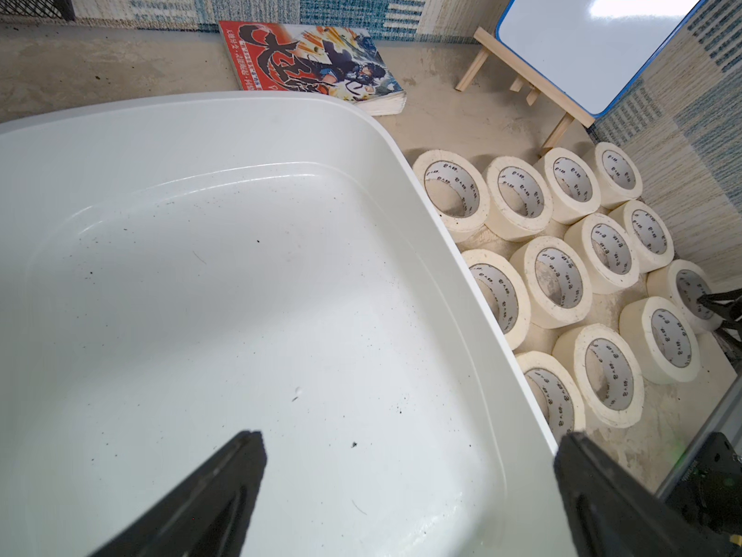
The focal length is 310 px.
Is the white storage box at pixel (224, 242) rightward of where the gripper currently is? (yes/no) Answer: No.
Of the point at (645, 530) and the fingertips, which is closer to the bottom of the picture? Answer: The point at (645, 530).
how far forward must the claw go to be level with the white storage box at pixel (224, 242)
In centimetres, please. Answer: Roughly 21.6 cm.
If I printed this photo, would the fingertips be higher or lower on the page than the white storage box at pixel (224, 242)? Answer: Lower.
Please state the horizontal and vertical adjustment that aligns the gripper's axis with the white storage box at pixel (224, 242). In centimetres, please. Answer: 18.2 cm left and 2.4 cm down.
